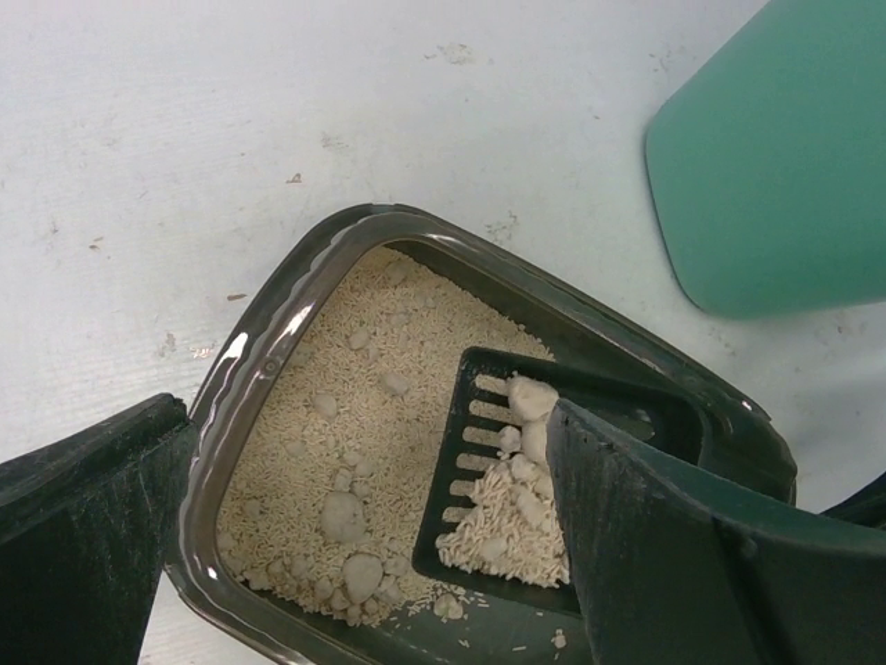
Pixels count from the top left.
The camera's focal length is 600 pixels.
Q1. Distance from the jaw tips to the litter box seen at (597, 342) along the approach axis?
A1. About 0.14 m along the axis.

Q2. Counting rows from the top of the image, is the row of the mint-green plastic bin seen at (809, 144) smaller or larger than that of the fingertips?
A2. The row number is smaller for the mint-green plastic bin seen at (809, 144).

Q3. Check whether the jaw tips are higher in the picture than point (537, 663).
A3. Yes.

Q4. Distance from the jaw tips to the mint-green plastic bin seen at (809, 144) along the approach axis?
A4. About 0.20 m along the axis.

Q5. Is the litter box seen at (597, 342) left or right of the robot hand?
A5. Right!

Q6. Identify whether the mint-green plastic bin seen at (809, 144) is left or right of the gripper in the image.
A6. For the mint-green plastic bin seen at (809, 144), it's right.

